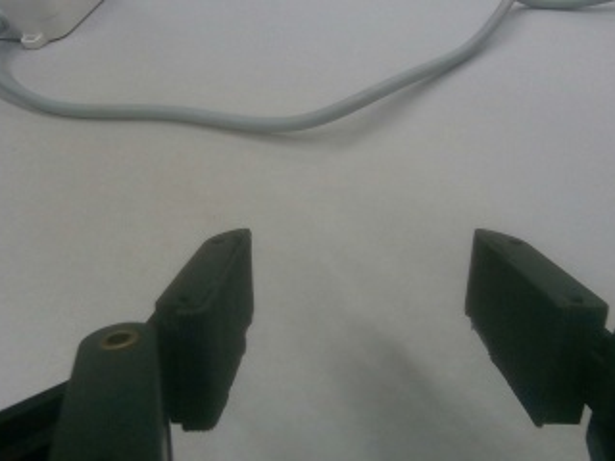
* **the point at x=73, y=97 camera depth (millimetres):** 238
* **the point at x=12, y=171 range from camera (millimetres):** 205
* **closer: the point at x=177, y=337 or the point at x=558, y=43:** point at x=177, y=337
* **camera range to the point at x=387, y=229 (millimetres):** 169
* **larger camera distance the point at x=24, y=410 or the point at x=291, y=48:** point at x=291, y=48
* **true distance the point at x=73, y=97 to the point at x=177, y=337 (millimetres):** 221
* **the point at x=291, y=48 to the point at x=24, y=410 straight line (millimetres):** 235
